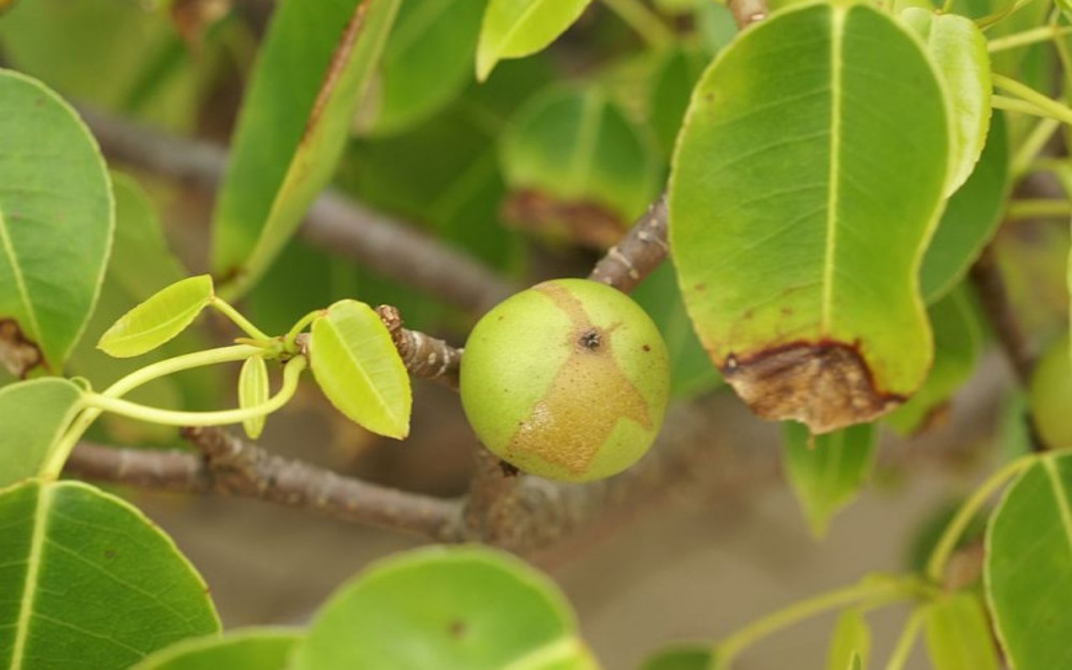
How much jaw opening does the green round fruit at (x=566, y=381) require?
3.1 centimeters
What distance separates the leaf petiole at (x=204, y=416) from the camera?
29.4 centimeters
